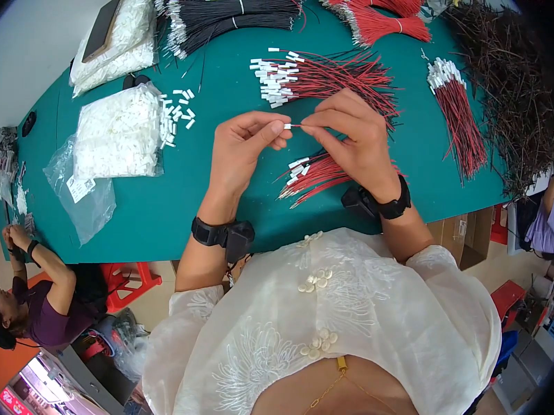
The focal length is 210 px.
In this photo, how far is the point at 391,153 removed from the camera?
1.116ft

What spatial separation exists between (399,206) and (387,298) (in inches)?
4.89

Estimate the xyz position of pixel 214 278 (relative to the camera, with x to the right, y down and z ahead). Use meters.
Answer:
(-0.100, 0.115, 0.323)

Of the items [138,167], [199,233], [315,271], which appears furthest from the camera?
[138,167]

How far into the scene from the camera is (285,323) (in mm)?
202

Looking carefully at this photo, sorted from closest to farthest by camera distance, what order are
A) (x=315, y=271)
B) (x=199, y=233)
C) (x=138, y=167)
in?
(x=315, y=271) < (x=199, y=233) < (x=138, y=167)

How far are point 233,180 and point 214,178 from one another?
24 millimetres

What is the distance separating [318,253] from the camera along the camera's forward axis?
0.263 meters

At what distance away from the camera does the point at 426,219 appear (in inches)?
14.23

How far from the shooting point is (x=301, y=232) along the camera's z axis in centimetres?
37.1

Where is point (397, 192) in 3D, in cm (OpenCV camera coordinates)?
(15.6, -2.0, 24.3)

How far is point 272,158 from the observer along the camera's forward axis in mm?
340

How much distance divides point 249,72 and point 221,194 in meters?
0.226

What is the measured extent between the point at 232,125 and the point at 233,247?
0.531 ft

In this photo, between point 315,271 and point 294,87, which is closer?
point 315,271

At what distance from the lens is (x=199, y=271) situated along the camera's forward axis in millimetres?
307

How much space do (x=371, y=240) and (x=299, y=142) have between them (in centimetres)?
21.3

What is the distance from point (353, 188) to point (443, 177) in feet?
0.804

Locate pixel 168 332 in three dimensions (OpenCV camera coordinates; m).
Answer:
(-0.135, 0.158, 0.210)

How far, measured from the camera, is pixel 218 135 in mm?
241

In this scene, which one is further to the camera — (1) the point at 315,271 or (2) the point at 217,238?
(2) the point at 217,238

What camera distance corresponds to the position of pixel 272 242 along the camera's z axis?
37.7 cm
